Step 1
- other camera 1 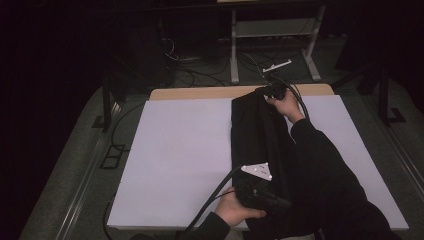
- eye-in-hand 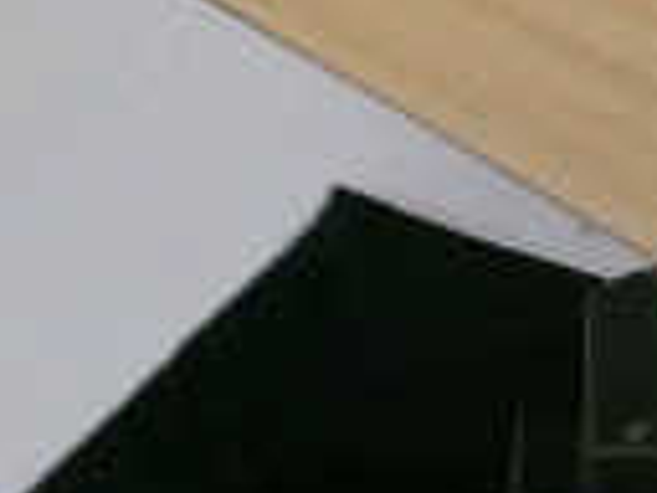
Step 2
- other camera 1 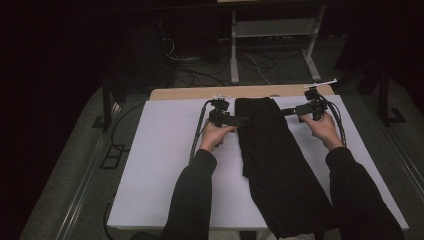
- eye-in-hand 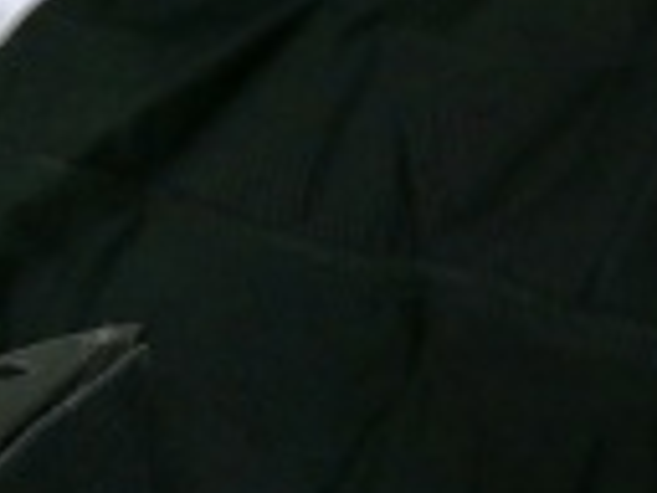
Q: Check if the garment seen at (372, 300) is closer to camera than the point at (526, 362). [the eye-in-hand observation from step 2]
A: No.
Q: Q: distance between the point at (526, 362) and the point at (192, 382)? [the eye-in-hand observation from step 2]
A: 6.0 centimeters.
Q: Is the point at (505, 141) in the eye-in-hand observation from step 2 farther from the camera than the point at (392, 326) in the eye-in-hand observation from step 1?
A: No.
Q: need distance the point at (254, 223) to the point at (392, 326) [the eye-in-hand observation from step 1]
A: 3.7 centimeters.
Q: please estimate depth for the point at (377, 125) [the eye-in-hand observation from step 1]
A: 22.7 centimeters.
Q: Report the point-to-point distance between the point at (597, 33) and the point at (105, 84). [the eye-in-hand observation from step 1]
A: 10.9 centimeters.
